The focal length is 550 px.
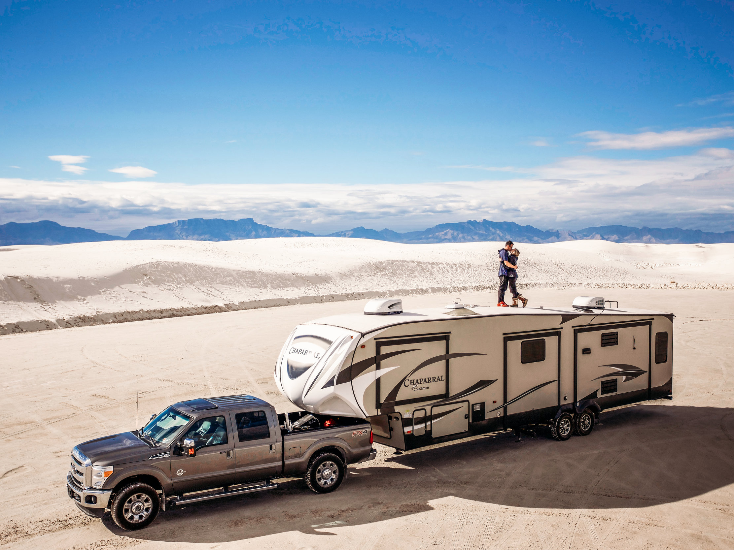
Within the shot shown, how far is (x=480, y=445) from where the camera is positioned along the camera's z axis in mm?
12251

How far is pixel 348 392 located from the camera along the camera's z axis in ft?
31.3

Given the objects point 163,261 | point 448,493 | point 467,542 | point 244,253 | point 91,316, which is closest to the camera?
point 467,542

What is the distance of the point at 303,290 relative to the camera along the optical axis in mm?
46996

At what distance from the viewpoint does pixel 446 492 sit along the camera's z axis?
966cm

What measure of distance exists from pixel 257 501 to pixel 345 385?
2420mm

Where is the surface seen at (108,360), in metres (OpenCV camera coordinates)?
(-9.78, 3.23, 21.26)

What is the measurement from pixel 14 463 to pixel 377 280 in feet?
143

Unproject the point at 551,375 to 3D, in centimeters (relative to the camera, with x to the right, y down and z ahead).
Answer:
(396, 216, 1179)

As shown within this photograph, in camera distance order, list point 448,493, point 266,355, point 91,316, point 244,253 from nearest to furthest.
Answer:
point 448,493, point 266,355, point 91,316, point 244,253

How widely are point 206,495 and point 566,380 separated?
771 centimetres

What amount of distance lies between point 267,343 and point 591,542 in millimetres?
18372

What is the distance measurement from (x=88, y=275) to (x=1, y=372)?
2070 cm

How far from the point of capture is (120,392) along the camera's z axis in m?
16.6

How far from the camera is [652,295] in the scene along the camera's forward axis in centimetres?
4479

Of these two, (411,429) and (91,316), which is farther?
(91,316)

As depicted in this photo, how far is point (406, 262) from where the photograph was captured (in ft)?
203

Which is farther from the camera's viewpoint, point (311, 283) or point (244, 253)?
point (244, 253)

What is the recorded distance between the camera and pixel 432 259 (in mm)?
65760

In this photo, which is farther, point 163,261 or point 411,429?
point 163,261

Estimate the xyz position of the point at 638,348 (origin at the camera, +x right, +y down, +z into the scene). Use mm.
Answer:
(6539, 1782, 13165)

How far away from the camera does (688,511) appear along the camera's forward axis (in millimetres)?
8792

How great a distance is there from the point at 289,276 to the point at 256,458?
40.8 m
